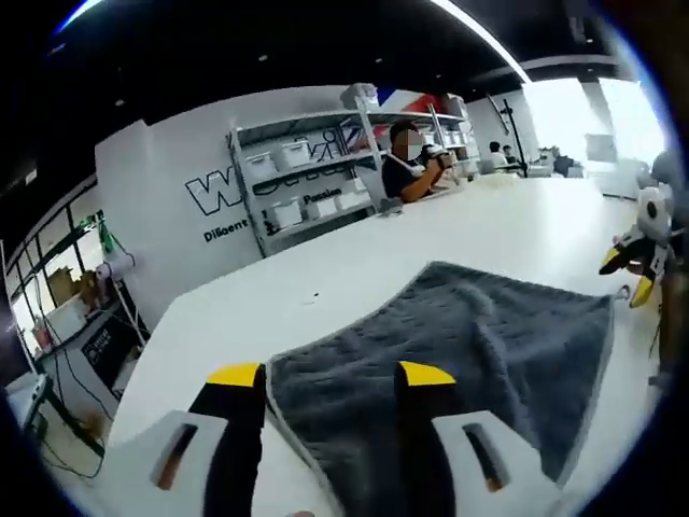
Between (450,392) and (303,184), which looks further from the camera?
(303,184)

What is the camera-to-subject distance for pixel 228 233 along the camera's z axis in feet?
8.504

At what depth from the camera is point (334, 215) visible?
254.5cm

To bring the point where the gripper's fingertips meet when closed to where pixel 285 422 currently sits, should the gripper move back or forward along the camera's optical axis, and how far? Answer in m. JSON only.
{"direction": "forward", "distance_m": 0.053}

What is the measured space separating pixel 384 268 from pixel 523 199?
800 millimetres

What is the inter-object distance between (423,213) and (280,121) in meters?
2.073

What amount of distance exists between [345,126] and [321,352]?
3.831m

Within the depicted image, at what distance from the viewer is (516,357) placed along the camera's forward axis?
0.501 ft

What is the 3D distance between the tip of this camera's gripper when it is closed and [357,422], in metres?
0.096

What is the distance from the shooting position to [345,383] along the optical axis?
7.95 inches

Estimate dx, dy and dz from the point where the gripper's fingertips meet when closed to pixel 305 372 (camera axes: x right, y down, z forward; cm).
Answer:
(-3.6, 7.5, 11.2)

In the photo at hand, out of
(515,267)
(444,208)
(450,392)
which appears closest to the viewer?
(450,392)

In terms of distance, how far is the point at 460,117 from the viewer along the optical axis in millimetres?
3781

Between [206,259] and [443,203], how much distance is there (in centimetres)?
255.2

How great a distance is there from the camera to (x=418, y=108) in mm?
3997

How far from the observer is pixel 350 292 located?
18.10 inches

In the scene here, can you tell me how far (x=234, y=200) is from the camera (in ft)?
8.506

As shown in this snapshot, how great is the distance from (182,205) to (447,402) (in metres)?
2.926

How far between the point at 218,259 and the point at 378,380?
9.154 ft

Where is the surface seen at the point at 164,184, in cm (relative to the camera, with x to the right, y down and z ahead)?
(-205.9, -91.1, 197.7)

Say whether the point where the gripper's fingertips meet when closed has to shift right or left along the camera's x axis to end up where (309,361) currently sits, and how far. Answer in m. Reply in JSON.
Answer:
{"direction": "left", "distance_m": 0.033}

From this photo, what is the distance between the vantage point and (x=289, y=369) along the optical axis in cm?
24.5

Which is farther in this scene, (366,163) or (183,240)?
(366,163)

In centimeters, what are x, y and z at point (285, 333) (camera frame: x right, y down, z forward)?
(-9.3, 12.4, 37.6)

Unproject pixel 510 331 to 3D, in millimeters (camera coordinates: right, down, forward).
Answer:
(192, 77, 192)

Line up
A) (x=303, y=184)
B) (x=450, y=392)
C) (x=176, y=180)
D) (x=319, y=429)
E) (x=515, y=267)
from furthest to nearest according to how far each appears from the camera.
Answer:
(x=303, y=184) > (x=176, y=180) > (x=515, y=267) > (x=319, y=429) > (x=450, y=392)

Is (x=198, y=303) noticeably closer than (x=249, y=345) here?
No
